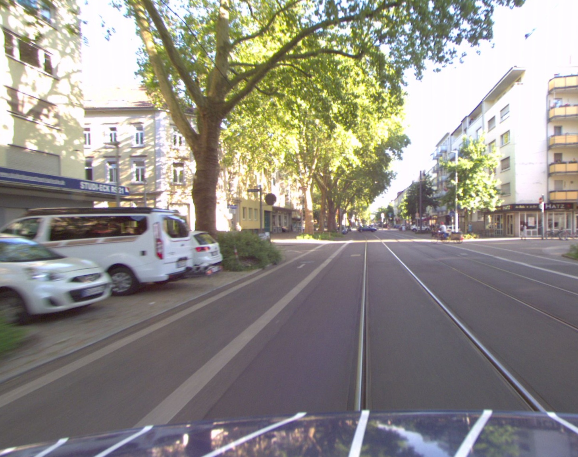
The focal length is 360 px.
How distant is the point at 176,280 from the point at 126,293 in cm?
104

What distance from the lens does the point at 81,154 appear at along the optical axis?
24886 mm

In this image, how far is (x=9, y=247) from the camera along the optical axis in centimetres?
794

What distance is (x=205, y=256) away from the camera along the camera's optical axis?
472 inches

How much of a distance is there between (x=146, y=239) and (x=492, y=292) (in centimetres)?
821

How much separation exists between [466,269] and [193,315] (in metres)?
9.05

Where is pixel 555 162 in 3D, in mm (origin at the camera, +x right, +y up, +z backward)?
(26078, 6466, -30602)

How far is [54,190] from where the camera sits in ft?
75.7

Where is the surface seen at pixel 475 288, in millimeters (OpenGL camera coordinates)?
(4716, -1520, -8305)

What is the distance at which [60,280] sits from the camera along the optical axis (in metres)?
7.16

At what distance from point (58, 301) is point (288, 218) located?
7200cm

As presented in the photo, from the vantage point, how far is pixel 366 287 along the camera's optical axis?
9.27m

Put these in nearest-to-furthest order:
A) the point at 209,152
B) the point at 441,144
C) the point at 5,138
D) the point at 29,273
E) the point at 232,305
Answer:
the point at 29,273 < the point at 232,305 < the point at 209,152 < the point at 5,138 < the point at 441,144

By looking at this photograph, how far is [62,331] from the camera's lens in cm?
708

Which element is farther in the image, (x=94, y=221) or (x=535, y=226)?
(x=535, y=226)

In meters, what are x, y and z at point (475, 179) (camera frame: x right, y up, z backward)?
(17.87, 4.69, -31.43)

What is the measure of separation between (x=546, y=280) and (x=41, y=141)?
968 inches

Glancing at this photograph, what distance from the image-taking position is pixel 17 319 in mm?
6679

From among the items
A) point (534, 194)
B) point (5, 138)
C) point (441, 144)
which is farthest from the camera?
point (441, 144)

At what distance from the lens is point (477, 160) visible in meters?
32.6

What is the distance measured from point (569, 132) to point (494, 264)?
95.3ft

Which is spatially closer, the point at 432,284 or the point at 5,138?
the point at 432,284
